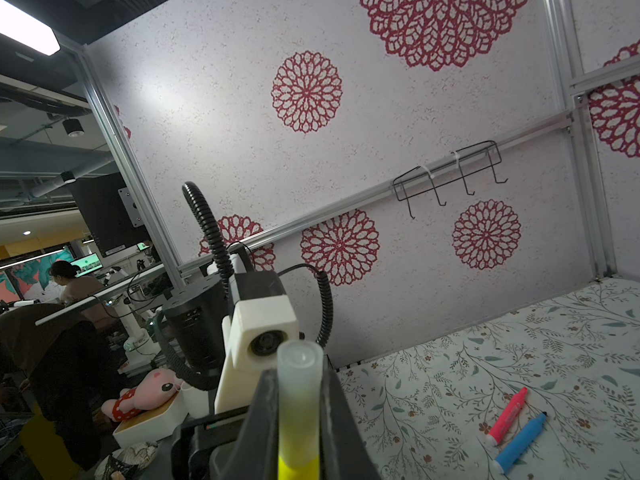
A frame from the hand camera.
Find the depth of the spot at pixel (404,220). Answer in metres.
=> 0.707 metres
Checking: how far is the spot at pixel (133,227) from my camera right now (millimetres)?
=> 770 millimetres
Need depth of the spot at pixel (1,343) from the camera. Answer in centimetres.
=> 149.2 centimetres
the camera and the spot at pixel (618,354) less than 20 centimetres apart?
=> No
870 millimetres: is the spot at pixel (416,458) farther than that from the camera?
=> No
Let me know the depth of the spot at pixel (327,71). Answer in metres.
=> 0.630 metres
